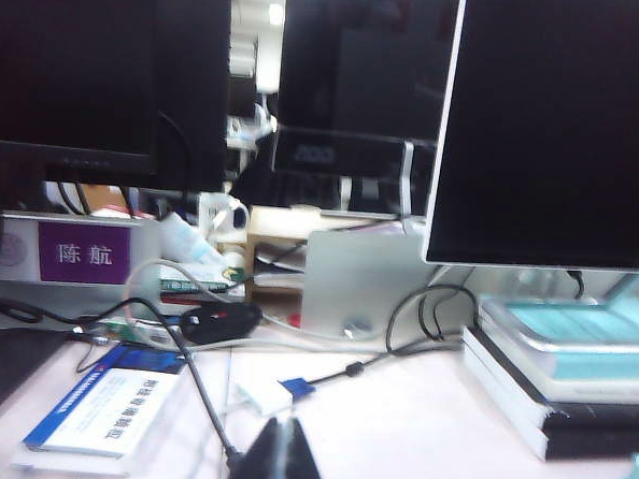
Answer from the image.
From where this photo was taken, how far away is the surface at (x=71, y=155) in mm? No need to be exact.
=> 460
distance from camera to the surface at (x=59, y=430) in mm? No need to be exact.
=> 453
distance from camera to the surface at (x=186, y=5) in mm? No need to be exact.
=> 658
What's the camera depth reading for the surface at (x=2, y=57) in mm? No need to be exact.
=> 434
